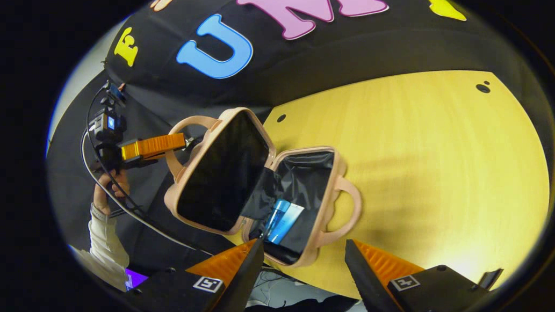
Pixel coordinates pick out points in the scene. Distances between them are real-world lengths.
distance from the spot at x=357, y=175 to the spot at x=332, y=46 is roughly 46.1 cm
In this photo, of the spot at x=332, y=46 and the spot at x=357, y=209, the more distant one is the spot at x=332, y=46.
The spot at x=321, y=231 sits 29.9 cm from the camera.
From the lens, the spot at x=249, y=218 is about 43.7 cm away.
In the comparison between the spot at x=307, y=292 and the spot at x=396, y=223, the closer to the camera is the spot at x=396, y=223.
The distance from the camera to the spot at x=357, y=175 is 37.8 cm.
